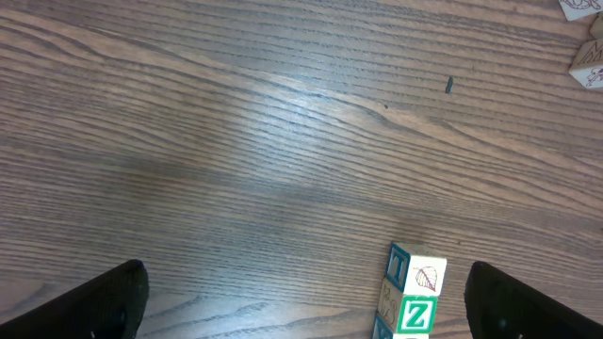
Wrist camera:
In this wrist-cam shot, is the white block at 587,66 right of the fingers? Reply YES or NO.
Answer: YES
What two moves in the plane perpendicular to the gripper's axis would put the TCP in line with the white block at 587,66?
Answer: right: 23.6 cm, up: 3.9 cm
